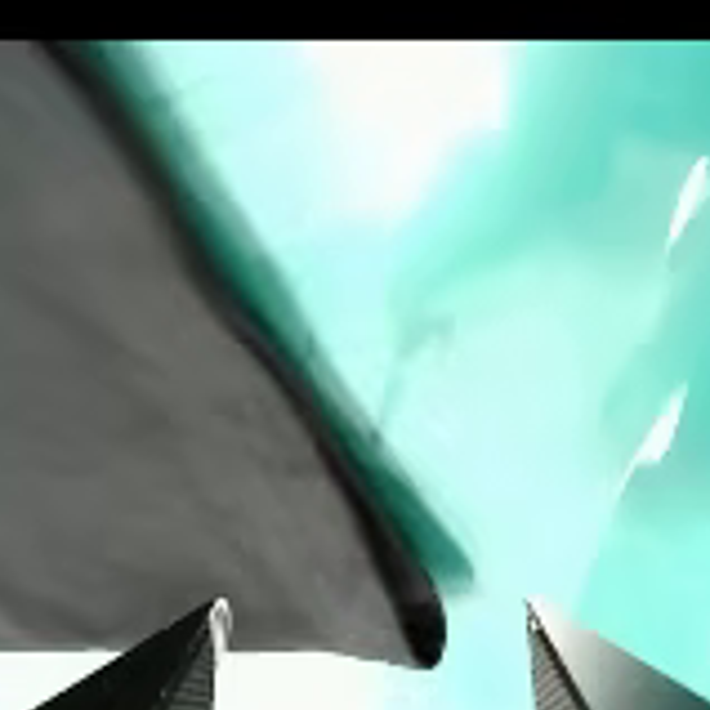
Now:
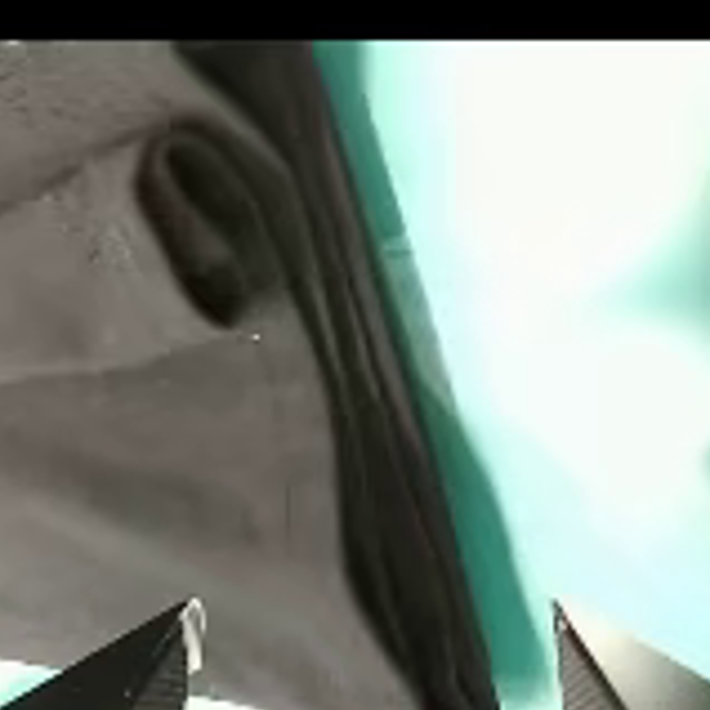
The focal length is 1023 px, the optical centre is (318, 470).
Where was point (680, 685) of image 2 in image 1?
on the gripper
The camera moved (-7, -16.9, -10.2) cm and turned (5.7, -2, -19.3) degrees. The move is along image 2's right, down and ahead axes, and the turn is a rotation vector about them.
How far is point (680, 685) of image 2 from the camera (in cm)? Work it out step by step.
Same point in image 1: it moves with the camera, so can't triangulate
Estimated depth: about 12.8 cm
